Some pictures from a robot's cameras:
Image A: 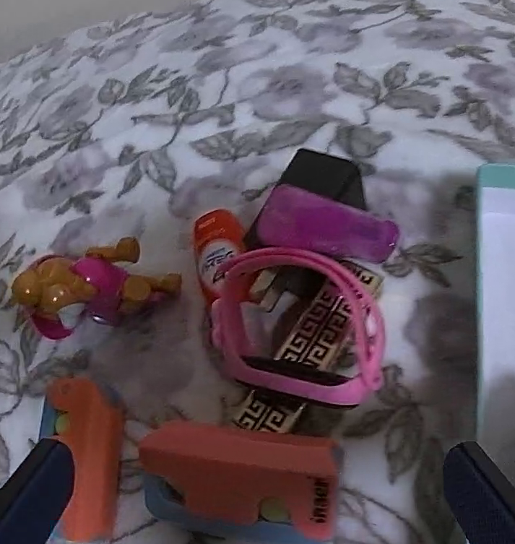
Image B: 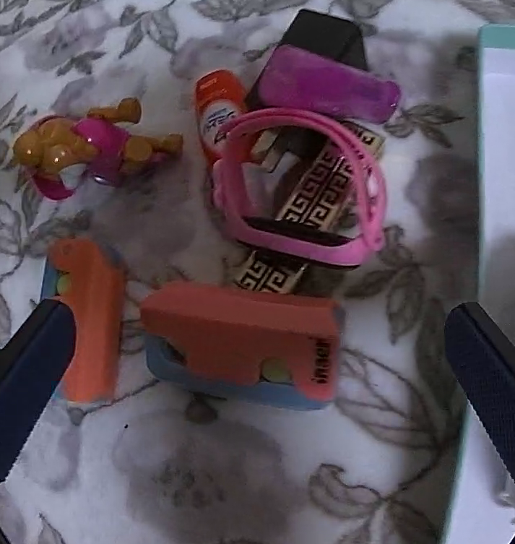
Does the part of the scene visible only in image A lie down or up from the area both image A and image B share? up
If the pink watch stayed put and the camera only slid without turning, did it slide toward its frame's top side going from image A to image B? no
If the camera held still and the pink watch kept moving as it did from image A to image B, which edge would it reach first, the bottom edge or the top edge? the top edge
